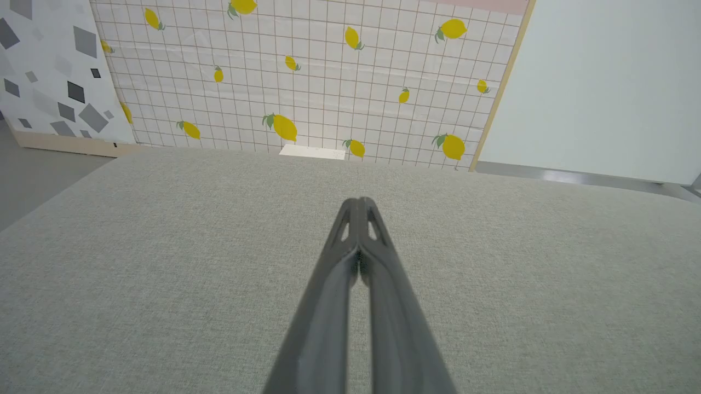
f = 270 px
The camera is 199 mm above the table.
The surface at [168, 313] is 0 mm above the table.
